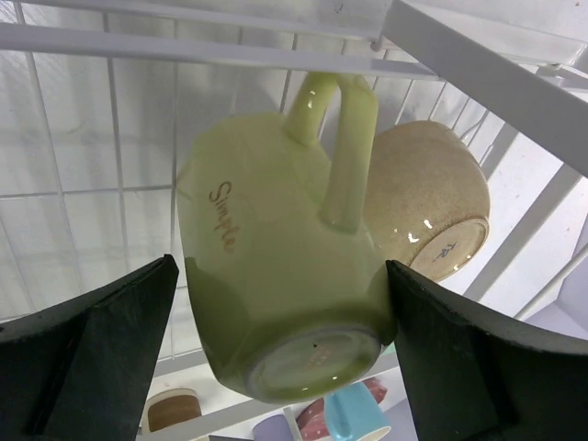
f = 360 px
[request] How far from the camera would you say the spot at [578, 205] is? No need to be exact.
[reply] 547mm
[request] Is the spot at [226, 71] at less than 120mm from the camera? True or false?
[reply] False
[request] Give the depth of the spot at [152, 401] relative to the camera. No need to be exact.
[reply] 406mm
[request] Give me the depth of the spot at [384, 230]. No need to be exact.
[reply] 208mm
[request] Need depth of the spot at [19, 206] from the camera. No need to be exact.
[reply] 210mm
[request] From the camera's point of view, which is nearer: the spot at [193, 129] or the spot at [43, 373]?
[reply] The spot at [43, 373]
